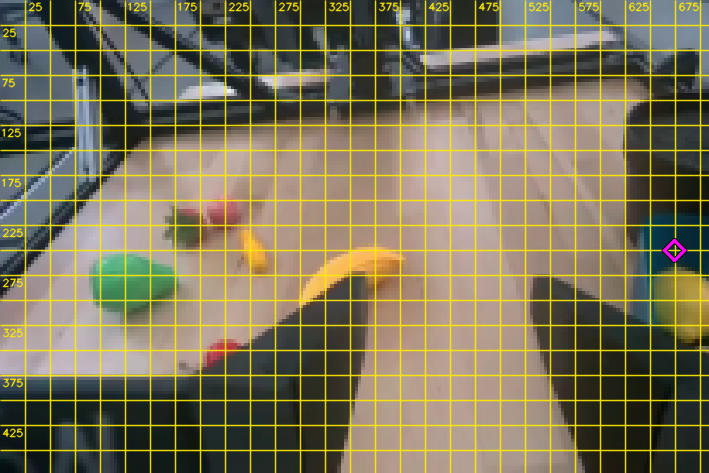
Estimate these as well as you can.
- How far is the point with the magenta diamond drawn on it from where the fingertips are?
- Around 250 mm
